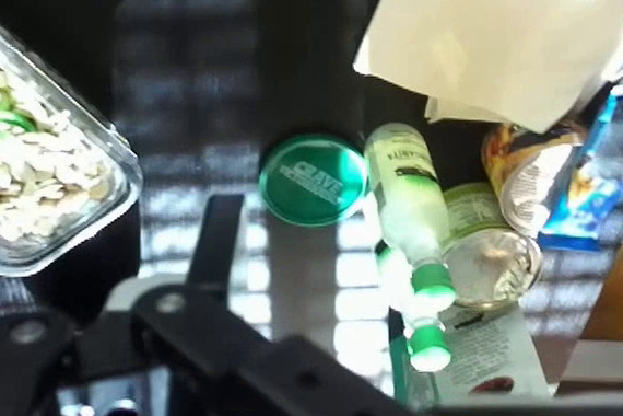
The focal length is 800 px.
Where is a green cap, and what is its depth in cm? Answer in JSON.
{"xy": [428, 355], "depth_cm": 53.7}
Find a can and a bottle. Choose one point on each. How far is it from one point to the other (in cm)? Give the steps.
Can: pixel (526, 156), depth ≈ 57.1 cm
Bottle: pixel (414, 221), depth ≈ 52.3 cm
Offset across the image ≈ 9.5 cm
Depth offset = 57.1 - 52.3 = 4.8 cm
Distance = √(offset across the image² + depth offset²) = √(9.5² + 4.8²) = 10.6 cm
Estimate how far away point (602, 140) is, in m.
0.544
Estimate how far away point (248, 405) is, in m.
0.090
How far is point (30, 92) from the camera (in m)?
0.528
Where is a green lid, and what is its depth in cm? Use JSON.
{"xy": [313, 183], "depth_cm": 63.5}
